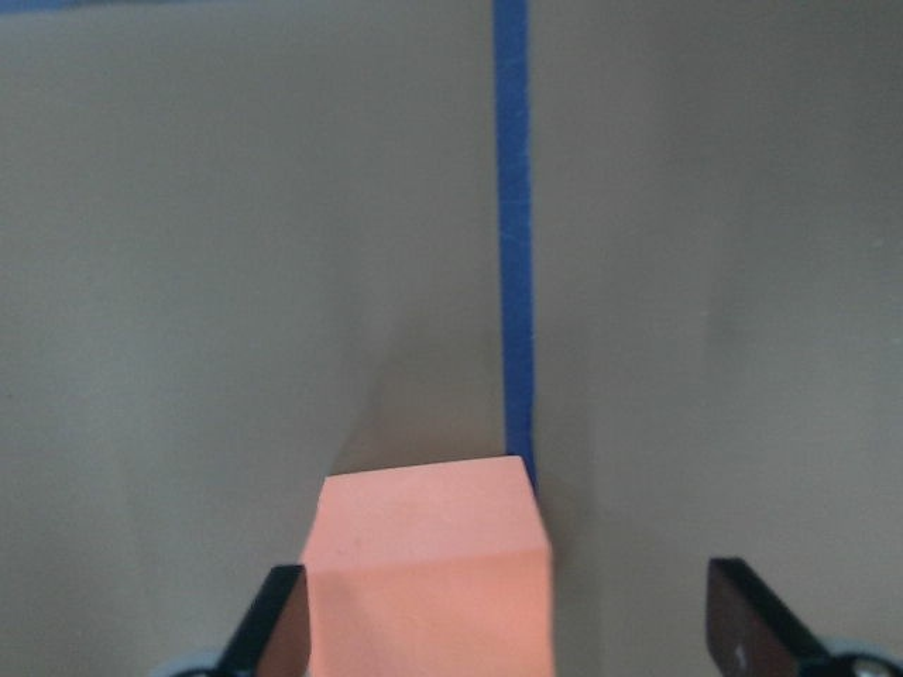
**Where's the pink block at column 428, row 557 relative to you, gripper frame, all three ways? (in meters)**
left by 0.019, up by 0.002, forward by 0.006

